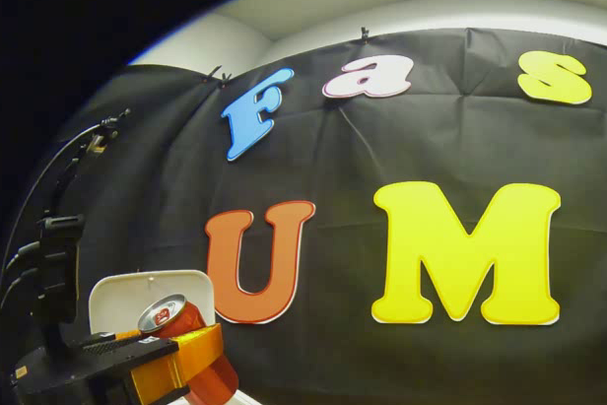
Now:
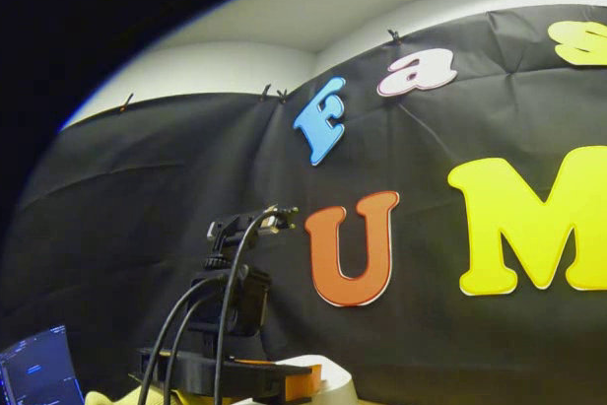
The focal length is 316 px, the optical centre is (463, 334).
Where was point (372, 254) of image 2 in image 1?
[277, 269]
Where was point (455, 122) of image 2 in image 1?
[393, 137]
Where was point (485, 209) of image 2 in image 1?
[408, 235]
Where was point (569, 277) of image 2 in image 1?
[483, 310]
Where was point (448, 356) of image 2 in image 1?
[352, 383]
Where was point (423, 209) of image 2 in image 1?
[339, 225]
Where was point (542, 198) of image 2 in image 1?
[468, 230]
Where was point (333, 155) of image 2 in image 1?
[253, 152]
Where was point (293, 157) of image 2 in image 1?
[210, 148]
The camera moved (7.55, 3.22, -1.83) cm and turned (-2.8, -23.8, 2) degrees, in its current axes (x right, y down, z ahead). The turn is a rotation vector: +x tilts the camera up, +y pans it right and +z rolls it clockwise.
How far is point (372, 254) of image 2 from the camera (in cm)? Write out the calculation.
Same point in image 1: (277, 269)
Lens distortion: too large to triangulate
Depth by eye ~ 69.2 cm
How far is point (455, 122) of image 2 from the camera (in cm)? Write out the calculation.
Same point in image 1: (393, 137)
Lens distortion: too large to triangulate
Depth by eye ~ 53.5 cm
